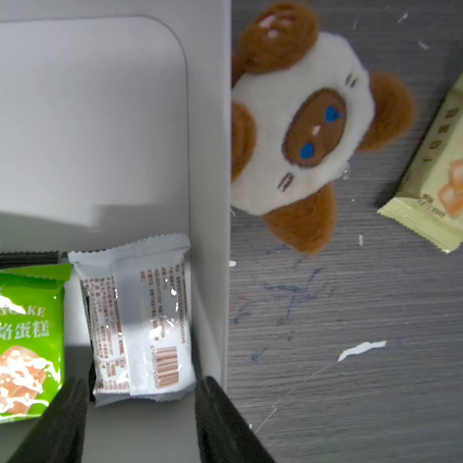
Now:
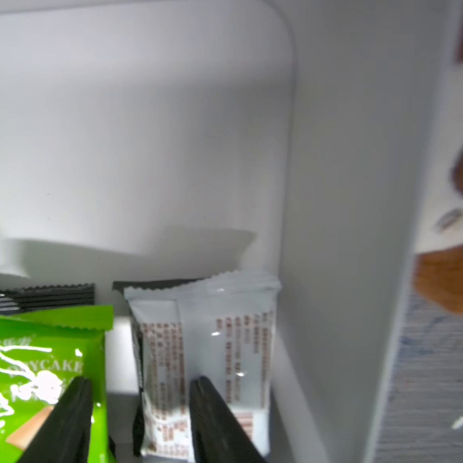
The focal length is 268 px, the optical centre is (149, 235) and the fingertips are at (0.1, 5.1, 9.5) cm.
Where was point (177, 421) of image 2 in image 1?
[117, 358]
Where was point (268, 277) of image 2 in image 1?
[181, 239]
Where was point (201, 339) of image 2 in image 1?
[130, 288]
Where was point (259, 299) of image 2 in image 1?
[174, 255]
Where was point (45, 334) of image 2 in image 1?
[13, 284]
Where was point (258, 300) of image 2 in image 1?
[173, 256]
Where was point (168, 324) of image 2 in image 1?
[103, 278]
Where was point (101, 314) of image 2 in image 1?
[61, 269]
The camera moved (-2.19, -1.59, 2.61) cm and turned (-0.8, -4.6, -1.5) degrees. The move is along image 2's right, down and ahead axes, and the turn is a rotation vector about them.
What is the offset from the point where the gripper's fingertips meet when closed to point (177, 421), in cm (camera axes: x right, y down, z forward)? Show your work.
In image 1: (117, 358)
Lens distortion: small
Corrected for the turn = (117, 358) rotated by (0.8, 4.6, 1.5) degrees = (136, 352)
Disparity in y = 352 − 421 = -69 px
Pixels from centre = 352 − 235 = 117 px
Depth = (focal length × move down − pixels from centre × move ahead) ÷ disparity = (268 × (-1.59) − 117 × 2.61) ÷ (-69) = (-426.12 − 305.37) ÷ (-69) = -731.49 ÷ (-69) = 10.6 cm
Right of the camera ≈ 1.1 cm
Down from the camera ≈ 6.8 cm
Offset = (right, down, depth) − fingertips = (1.1, 6.8, 10.6) − (0.1, 5.1, 9.5) = (1.0, 1.7, 1.1) cm
If I closed now, would that point be between the fingertips? no
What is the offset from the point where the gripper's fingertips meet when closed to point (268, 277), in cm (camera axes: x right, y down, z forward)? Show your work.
In image 1: (181, 239)
Lens distortion: small
Corrected for the turn = (181, 239) rotated by (0.8, 4.6, 1.5) degrees = (203, 236)
Disparity in x = 203 − 268 = -65 px
Pixels from centre = 203 − 149 = 54 px
Depth = (focal length × move right − pixels from centre × move ahead) ÷ disparity = (268 × (-2.19) − 54 × 2.61) ÷ (-65) = (-586.92 − 140.94) ÷ (-65) = -727.86 ÷ (-65) = 11.2 cm
Right of the camera ≈ 5.0 cm
Down from the camera ≈ 1.6 cm
Offset = (right, down, depth) − fingertips = (5.0, 1.6, 11.2) − (0.1, 5.1, 9.5) = (4.9, -3.5, 1.7) cm
If I closed now, would that point be between the fingertips? no
